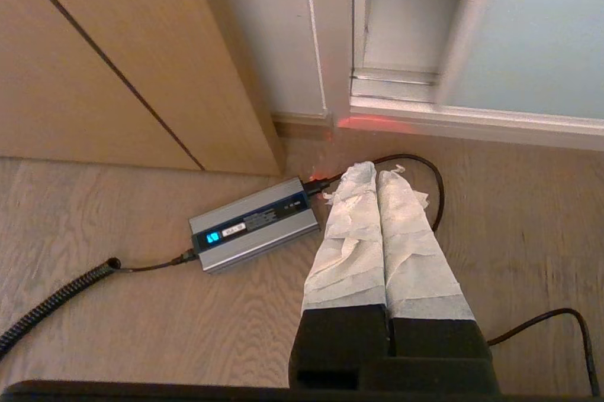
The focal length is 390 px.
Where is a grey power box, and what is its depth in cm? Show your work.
Pixel: (241, 229)
Edge pixels: (194, 249), (309, 203)
Span in the image = sqrt((309 - 194)^2 + (249 - 203)^2) = 124 px
Actual span ≈ 22.2 cm
Depth = focal length * actual span / span in the image = 390 * 22.2 / 124 = 69.8 cm
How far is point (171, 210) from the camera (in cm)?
77.7
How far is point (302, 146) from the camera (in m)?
0.816
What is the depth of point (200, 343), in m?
0.688
